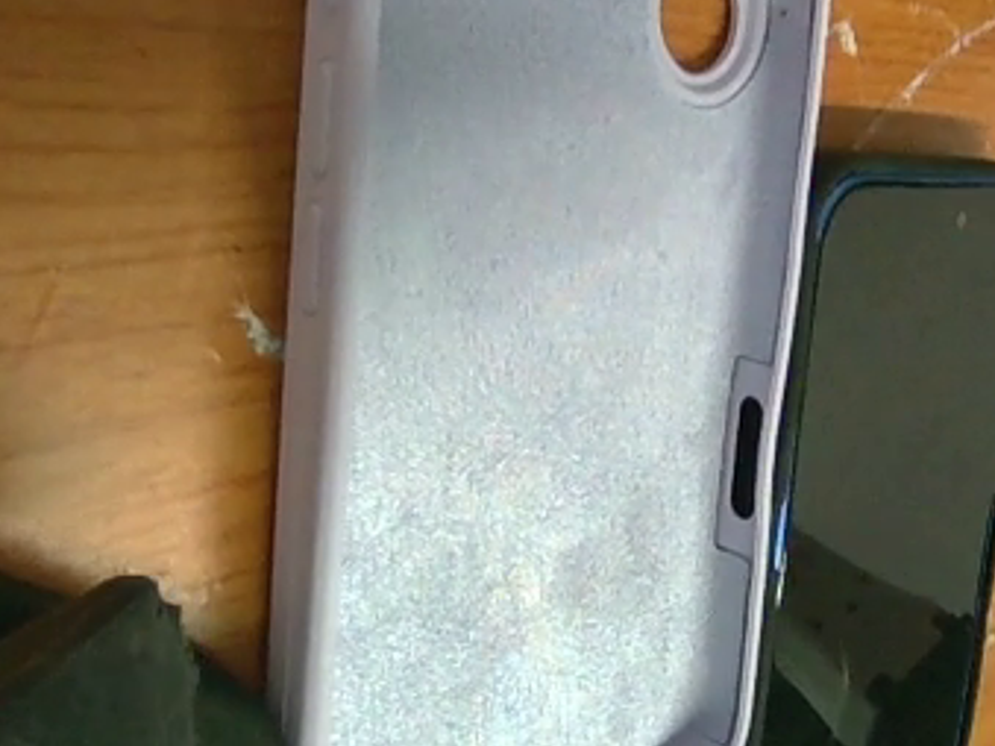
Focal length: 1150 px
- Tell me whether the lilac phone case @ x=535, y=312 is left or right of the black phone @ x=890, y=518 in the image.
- Left.
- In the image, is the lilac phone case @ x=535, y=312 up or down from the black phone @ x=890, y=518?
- Up.
